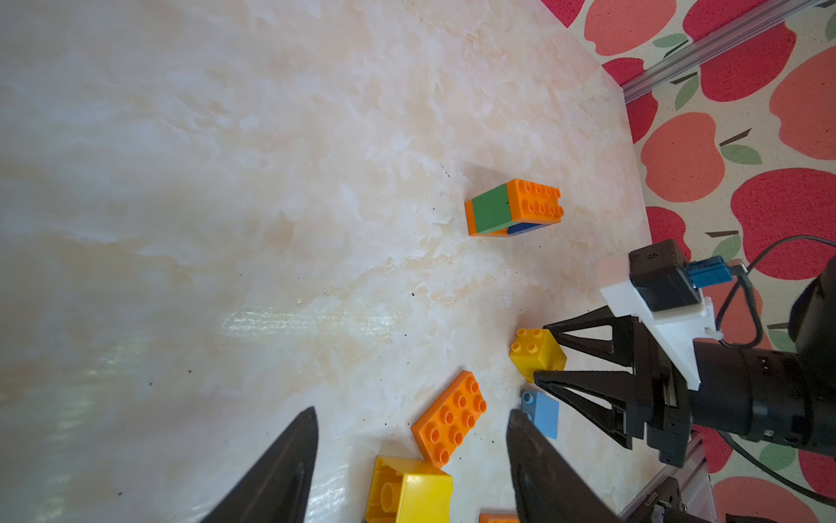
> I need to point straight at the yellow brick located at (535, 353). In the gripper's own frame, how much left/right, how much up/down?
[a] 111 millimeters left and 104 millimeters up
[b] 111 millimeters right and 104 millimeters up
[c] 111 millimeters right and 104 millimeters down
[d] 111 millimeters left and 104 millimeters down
c
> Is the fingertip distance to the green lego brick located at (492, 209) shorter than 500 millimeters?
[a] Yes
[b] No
a
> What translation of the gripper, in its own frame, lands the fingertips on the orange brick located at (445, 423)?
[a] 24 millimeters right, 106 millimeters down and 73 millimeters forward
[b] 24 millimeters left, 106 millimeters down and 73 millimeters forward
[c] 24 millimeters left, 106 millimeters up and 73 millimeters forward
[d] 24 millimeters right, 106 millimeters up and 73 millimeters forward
a
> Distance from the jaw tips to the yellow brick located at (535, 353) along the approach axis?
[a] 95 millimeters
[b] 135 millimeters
b
